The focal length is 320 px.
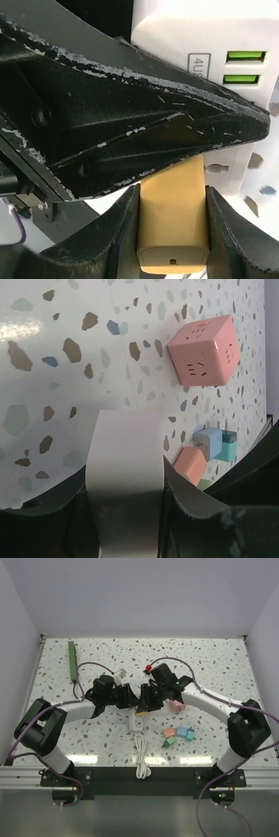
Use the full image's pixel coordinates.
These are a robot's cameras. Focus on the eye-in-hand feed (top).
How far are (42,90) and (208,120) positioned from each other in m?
0.053

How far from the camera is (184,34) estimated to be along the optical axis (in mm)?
92

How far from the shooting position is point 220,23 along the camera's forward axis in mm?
89

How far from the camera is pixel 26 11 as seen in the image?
7.5cm

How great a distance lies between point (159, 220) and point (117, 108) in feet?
0.145

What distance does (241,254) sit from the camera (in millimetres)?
68

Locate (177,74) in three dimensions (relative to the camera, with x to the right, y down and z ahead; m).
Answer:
(0.012, -0.020, 0.098)

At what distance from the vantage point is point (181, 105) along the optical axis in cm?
10.2

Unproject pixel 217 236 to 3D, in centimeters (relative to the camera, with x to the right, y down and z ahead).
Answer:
(2.5, 3.2, 10.0)

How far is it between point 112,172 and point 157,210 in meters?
0.022

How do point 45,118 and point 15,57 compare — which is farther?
point 45,118

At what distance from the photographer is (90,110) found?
0.104 metres

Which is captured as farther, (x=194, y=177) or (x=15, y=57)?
(x=194, y=177)

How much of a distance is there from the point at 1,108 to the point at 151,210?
62 mm

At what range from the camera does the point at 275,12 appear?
3.46 inches

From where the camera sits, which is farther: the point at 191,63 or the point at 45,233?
the point at 45,233

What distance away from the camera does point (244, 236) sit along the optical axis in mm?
83
